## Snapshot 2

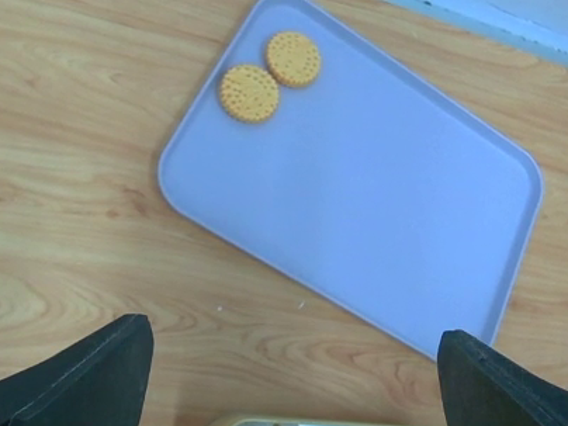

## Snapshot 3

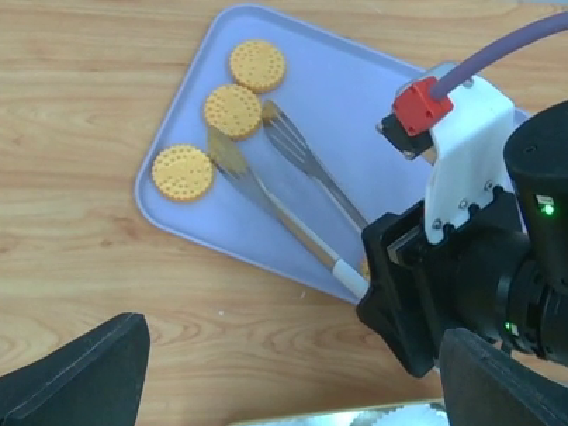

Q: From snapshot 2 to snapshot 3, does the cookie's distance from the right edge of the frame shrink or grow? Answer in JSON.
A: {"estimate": "grow"}
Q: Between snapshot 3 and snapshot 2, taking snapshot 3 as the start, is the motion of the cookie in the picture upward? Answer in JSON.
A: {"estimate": "yes"}
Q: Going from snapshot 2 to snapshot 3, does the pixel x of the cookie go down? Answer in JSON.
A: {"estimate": "yes"}
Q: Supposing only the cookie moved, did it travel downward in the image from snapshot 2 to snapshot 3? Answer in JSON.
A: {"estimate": "yes"}
